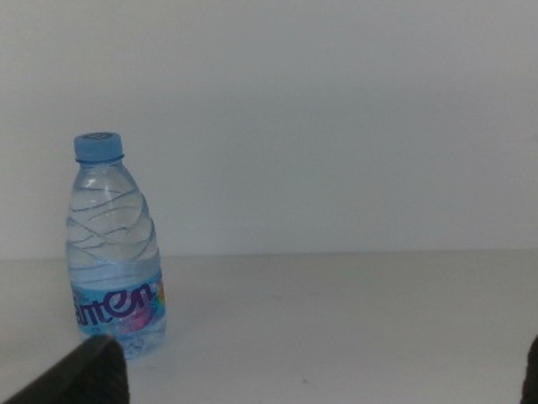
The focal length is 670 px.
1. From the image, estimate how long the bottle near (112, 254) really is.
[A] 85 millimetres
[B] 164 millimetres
B
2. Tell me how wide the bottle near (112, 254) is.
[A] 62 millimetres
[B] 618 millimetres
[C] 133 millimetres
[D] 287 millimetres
A
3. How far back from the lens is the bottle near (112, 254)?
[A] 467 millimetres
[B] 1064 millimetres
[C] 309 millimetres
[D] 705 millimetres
A
